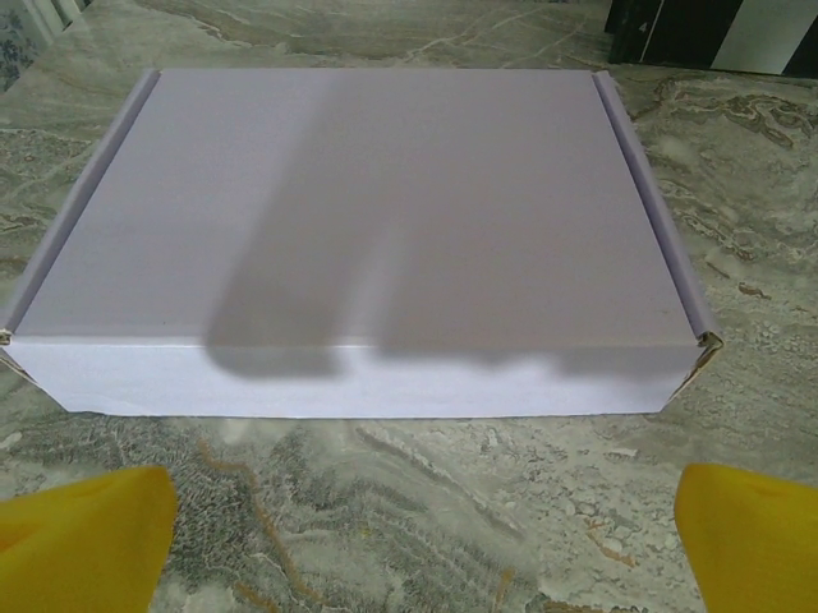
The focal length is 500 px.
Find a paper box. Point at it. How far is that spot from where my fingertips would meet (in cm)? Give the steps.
Where the fingertips would meet: pixel (422, 495), depth: about 9.3 cm
Paper box: pixel (364, 216), depth: about 16.4 cm
Forward = object depth - fingertip depth = 16.4 - 9.3 = 7.1 cm
Right of the fingertips: about -1.8 cm
Down from the fingertips: about -6.5 cm
Total distance = sqrt(forward^2 + right^2 + down^2) = sqrt(7.1^2 + (-1.8)^2 + (-6.5)^2) = 9.8 cm
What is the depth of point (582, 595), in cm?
13.5
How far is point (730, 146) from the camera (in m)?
0.252
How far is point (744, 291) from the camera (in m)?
0.197
